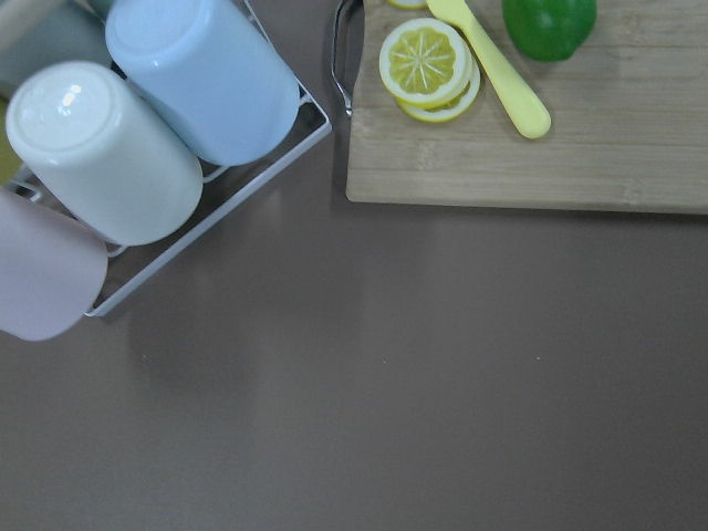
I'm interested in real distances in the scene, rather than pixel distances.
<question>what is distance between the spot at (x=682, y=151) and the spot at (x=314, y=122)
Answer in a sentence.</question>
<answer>The distance from the spot at (x=682, y=151) to the spot at (x=314, y=122) is 24.6 cm.</answer>
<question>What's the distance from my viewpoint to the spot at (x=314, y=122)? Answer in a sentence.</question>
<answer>The spot at (x=314, y=122) has a depth from the camera of 37.6 cm.</answer>
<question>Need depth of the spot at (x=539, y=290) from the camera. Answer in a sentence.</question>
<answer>From the viewpoint of this photo, the spot at (x=539, y=290) is 34.7 cm away.</answer>
